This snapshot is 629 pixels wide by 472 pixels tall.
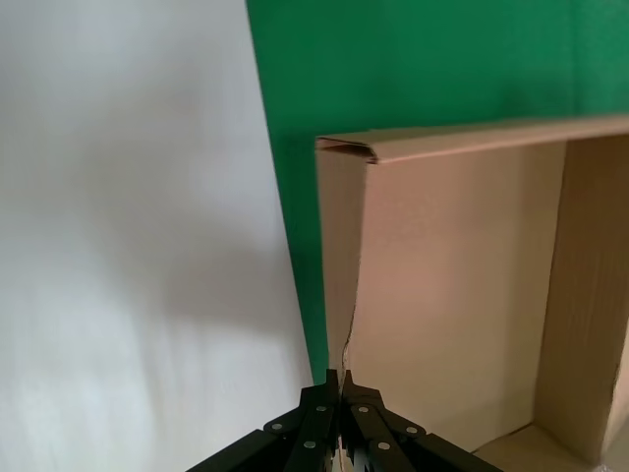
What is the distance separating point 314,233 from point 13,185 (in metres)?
0.17

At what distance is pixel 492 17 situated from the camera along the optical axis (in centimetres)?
30.6

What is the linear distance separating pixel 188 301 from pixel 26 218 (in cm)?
9.3

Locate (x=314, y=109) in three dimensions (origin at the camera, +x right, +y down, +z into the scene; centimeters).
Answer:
(-0.1, -8.4, 25.1)

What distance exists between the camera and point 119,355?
0.719ft

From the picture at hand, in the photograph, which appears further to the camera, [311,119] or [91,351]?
[311,119]

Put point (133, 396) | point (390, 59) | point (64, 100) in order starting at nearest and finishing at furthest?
point (64, 100) → point (133, 396) → point (390, 59)

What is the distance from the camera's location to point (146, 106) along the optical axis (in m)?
0.21

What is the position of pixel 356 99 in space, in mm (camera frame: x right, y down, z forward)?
(27, -95, 263)

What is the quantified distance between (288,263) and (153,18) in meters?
0.16

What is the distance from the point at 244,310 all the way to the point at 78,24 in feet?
0.59

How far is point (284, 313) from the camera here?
0.26 m

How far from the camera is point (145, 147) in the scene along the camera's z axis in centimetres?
21.2

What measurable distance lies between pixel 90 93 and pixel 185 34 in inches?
2.41

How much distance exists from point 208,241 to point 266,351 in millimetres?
84

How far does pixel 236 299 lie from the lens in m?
0.24

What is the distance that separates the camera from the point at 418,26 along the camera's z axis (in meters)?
0.28

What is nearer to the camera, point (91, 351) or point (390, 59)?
point (91, 351)

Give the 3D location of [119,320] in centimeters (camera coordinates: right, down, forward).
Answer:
(-11.2, 4.6, 21.7)

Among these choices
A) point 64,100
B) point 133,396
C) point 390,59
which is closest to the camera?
point 64,100

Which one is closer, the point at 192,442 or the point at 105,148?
the point at 105,148

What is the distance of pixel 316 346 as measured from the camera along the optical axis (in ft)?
0.89

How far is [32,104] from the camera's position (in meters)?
0.19
